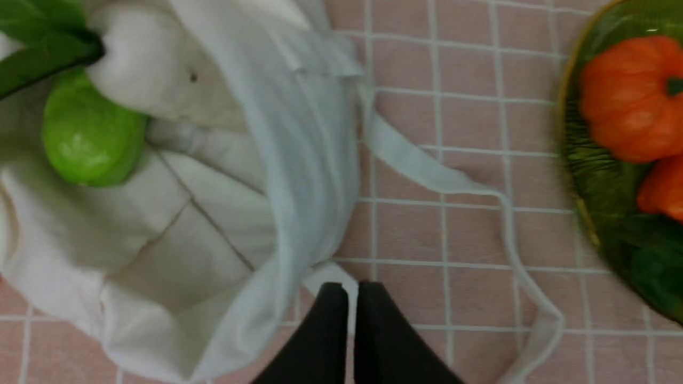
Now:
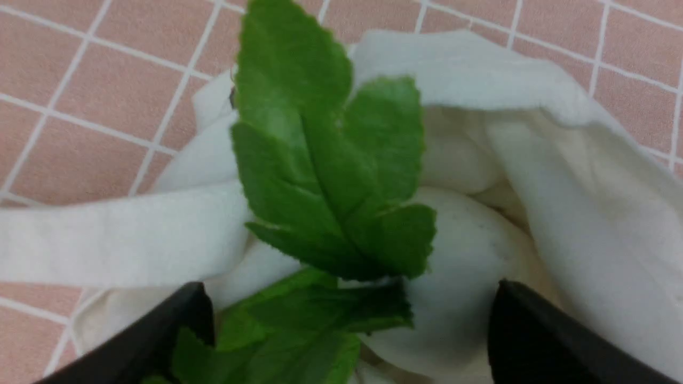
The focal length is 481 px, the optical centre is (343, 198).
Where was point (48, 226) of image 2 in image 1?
out of view
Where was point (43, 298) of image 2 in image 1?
out of view
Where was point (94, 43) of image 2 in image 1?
out of view
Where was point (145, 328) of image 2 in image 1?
on the gripper
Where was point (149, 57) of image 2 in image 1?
out of view
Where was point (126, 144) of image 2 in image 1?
out of view
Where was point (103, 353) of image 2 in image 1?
on the gripper
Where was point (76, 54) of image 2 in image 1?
out of view
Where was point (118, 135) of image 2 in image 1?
out of view
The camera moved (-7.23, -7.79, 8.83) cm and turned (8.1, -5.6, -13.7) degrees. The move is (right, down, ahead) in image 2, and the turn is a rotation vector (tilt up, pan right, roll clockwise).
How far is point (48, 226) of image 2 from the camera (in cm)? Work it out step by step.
Same point in image 1: out of view, so can't triangulate
Estimated depth ≈ 15.7 cm
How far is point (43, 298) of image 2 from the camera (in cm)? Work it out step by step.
Same point in image 1: out of view, so can't triangulate
Estimated depth ≈ 20.1 cm
